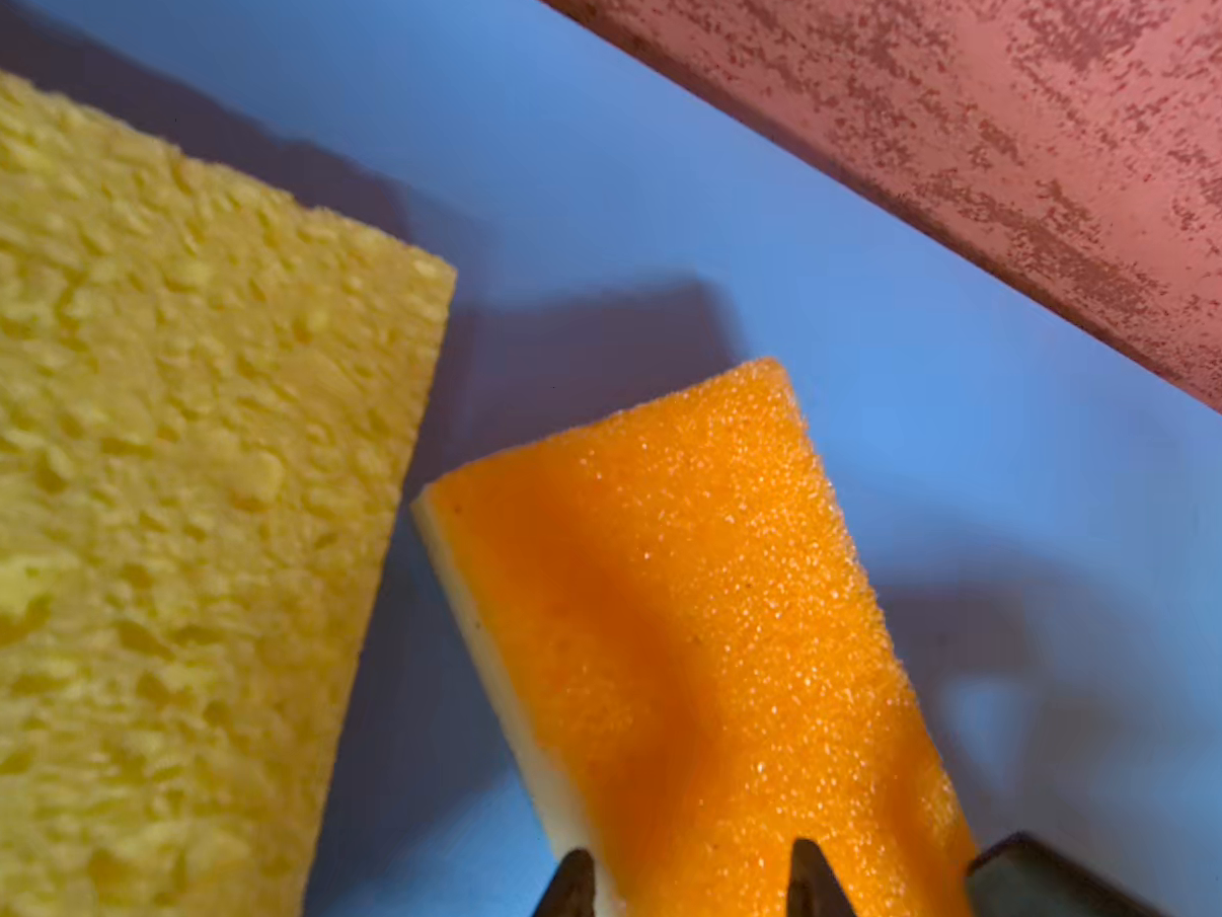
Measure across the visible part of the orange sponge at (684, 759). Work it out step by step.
Real size ≈ 6.9 cm
Opposite edges: (542, 817), (902, 672)
Apparent size = √((902 − 542)² + (817 − 672)²) = 388 px
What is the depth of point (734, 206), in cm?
16.1
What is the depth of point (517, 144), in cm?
13.4
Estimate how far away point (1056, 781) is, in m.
0.183
